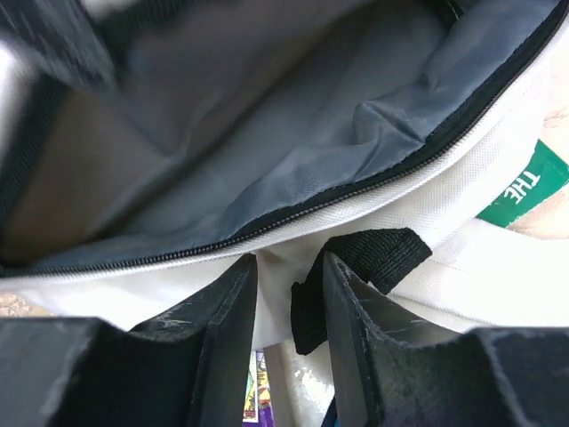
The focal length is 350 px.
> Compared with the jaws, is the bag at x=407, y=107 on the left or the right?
Right
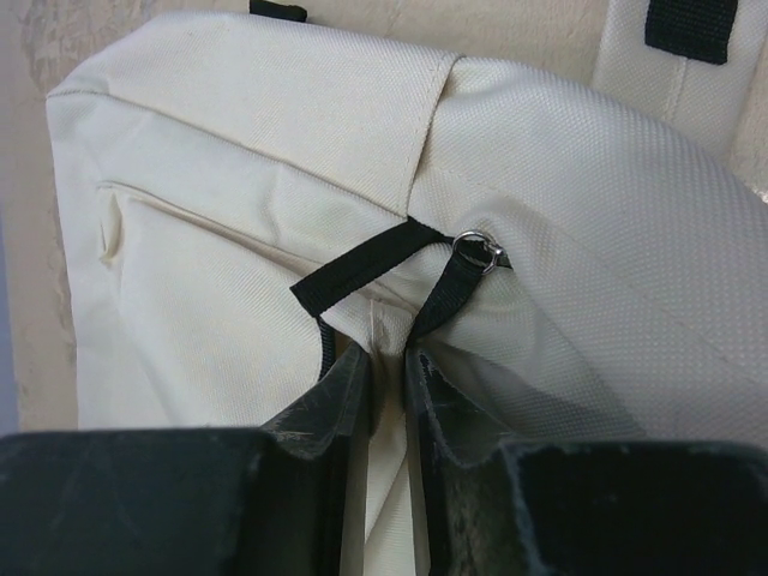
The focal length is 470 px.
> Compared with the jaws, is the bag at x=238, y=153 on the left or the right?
Left
